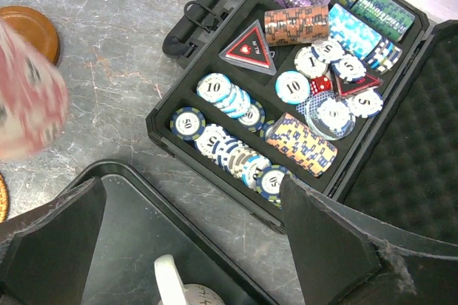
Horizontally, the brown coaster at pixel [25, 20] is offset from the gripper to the left.
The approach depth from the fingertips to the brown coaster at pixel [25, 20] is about 11.9 in.
